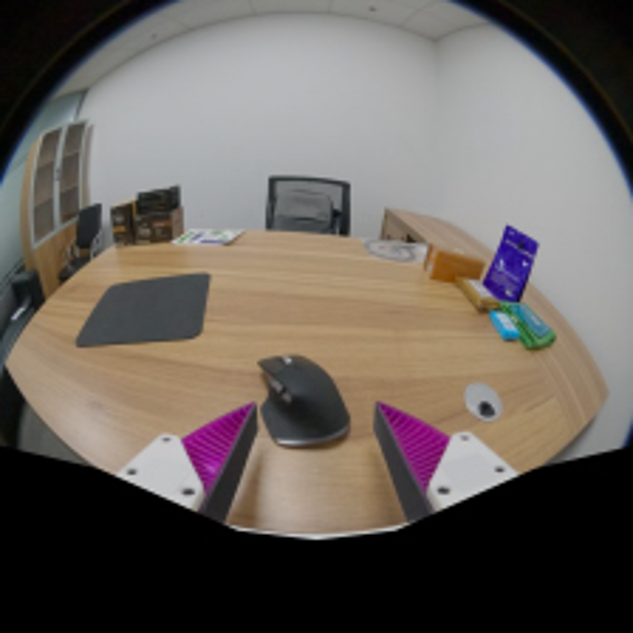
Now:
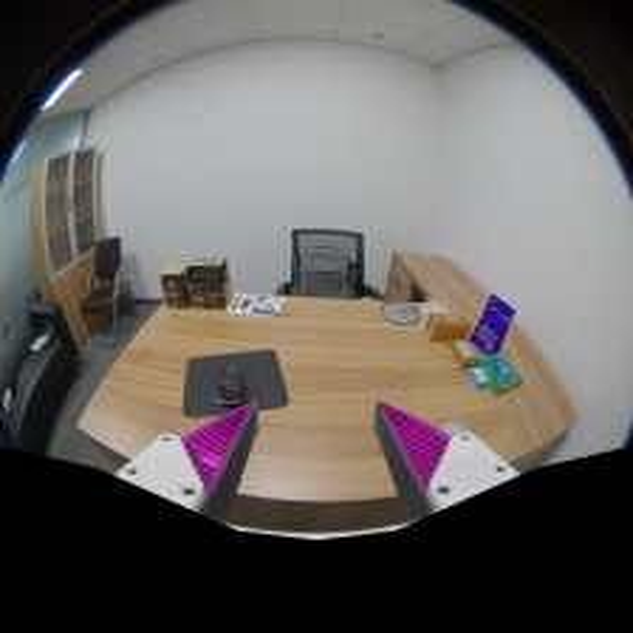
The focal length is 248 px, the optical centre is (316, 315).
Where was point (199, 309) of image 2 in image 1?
[145, 244]
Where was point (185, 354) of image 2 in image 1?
[108, 283]
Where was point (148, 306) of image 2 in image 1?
hidden
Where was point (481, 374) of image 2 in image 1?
[507, 321]
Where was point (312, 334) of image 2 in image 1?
[266, 260]
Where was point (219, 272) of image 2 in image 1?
[167, 197]
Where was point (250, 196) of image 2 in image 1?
[232, 154]
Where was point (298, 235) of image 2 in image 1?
[275, 182]
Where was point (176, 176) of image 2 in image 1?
[160, 139]
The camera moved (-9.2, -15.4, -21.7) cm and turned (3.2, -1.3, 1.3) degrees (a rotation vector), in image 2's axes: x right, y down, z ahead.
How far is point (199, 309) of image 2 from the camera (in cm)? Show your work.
Same point in image 1: (145, 244)
Lens distortion: too large to triangulate
Depth by eye ~ 85.9 cm
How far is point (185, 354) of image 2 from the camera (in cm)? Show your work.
Same point in image 1: (108, 283)
Lens distortion: too large to triangulate
Depth by eye ~ 64.6 cm
